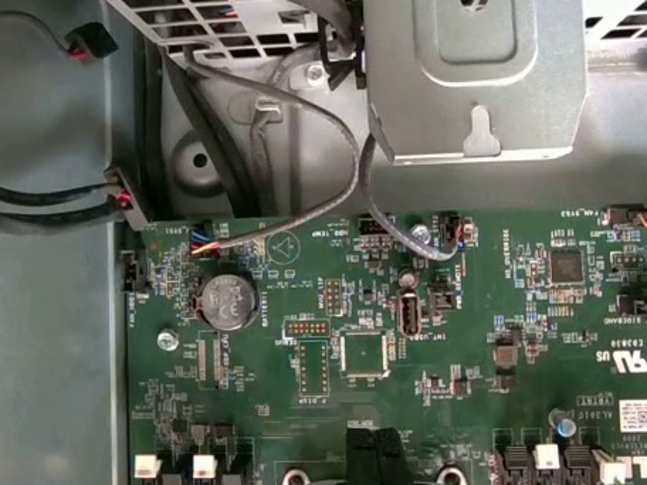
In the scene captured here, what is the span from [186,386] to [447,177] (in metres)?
0.126

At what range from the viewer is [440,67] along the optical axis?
0.122m

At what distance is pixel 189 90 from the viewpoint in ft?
0.728

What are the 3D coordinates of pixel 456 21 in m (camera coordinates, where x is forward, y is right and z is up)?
(0.122, 0.030, 0.049)

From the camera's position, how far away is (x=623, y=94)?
0.212 meters

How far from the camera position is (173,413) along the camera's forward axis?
212mm

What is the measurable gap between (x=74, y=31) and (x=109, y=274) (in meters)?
0.085

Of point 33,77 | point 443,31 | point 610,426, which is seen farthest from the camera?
point 610,426

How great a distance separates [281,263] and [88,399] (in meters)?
0.080

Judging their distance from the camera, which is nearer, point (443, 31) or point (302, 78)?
point (443, 31)

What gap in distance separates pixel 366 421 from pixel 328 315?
4.1cm

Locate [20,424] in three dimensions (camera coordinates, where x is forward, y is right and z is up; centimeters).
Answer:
(15.3, -8.1, -4.9)

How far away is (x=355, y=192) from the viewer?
0.718 ft

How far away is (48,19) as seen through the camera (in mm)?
159

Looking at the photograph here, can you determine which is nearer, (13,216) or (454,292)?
(13,216)

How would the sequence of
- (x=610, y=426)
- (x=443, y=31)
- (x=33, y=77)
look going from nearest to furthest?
(x=443, y=31)
(x=33, y=77)
(x=610, y=426)

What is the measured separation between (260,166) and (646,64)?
155 millimetres

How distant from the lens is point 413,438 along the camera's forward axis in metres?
0.205

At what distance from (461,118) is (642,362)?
0.435ft

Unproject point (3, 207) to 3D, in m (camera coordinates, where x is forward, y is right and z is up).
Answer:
(0.142, -0.081, 0.009)

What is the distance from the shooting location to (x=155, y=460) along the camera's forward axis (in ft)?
0.638

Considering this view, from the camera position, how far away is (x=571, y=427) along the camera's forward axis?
192mm

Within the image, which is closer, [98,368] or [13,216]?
[13,216]
